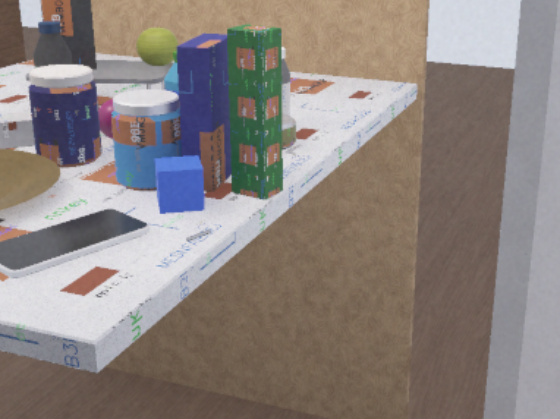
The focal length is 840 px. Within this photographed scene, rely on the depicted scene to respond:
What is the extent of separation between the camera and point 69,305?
2.430 ft

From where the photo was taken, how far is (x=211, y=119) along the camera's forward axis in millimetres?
965

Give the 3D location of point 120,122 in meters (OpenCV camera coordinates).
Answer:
(-0.180, -0.099, 0.975)

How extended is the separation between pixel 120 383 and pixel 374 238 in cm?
74.4

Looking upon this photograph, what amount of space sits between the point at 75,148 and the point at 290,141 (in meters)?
0.28

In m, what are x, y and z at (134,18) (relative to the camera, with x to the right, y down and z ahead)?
(-0.291, -0.383, 1.712)

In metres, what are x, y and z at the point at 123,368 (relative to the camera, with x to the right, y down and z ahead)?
(-0.371, 0.379, 2.054)

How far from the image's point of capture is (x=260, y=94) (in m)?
0.93

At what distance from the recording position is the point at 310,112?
4.381 feet

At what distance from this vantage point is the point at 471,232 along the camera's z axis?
9.238 feet

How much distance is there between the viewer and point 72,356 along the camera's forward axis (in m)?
0.70

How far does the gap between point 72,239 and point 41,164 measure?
23.1 cm

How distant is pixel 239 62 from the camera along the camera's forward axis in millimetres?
930

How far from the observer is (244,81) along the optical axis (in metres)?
0.94

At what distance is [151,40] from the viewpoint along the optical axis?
1.32 meters
